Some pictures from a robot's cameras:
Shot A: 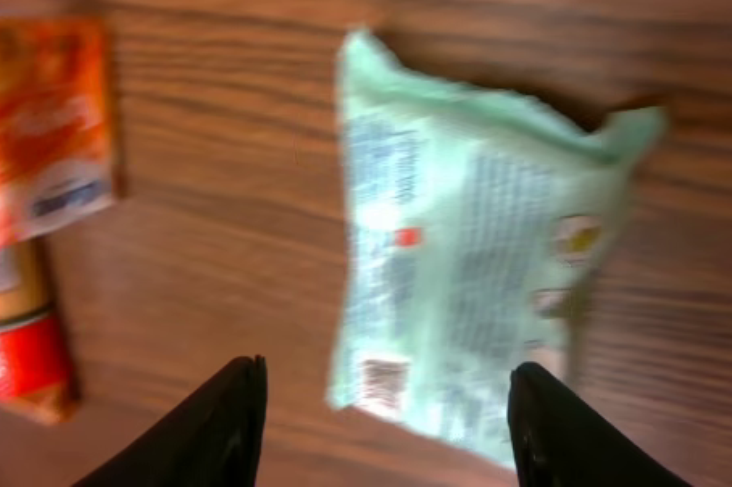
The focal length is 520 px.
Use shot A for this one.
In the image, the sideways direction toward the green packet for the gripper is right.
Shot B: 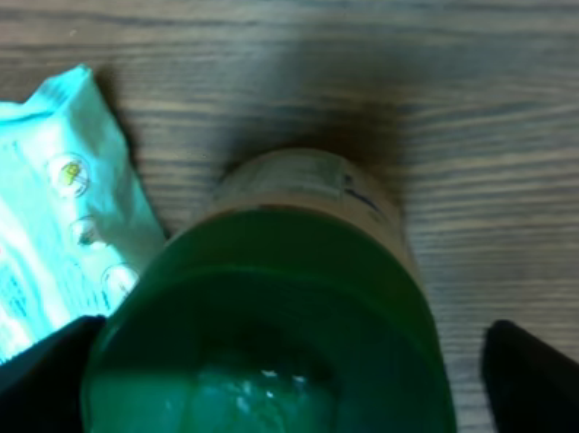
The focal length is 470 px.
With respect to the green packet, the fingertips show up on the right side of the frame.
